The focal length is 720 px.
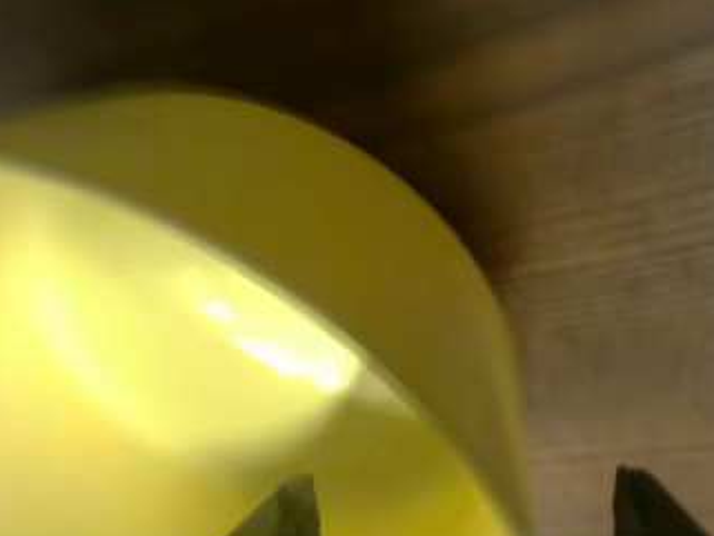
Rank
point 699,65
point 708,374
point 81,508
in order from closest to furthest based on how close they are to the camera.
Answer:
point 699,65 < point 708,374 < point 81,508

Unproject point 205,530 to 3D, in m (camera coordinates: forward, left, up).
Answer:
(0.157, 0.031, -0.055)

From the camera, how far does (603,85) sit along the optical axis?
0.306 feet

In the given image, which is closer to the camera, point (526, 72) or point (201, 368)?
point (526, 72)

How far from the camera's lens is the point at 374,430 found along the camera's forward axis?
5.73 inches

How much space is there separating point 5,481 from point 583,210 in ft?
0.394

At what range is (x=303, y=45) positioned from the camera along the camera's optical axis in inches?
4.14

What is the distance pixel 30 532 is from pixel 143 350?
39 mm

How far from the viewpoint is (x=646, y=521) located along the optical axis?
7.5cm

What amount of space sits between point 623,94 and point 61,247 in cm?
10.3

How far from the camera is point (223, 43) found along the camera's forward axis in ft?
0.359

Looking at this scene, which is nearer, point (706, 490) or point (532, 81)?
point (532, 81)

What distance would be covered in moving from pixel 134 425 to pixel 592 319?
9.9 centimetres

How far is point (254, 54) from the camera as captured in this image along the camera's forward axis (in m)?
0.109

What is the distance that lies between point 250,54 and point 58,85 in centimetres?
3.7

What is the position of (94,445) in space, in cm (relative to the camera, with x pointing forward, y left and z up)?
(15.7, 5.3, -3.7)

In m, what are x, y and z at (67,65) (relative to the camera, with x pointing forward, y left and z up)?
(0.122, 0.046, 0.033)

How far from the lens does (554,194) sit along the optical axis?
105 millimetres

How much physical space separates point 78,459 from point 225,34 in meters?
0.094

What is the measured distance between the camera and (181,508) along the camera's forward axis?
0.158 meters

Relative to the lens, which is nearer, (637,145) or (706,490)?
(637,145)

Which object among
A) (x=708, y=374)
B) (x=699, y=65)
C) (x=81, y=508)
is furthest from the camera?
(x=81, y=508)

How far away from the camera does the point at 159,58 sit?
0.377ft
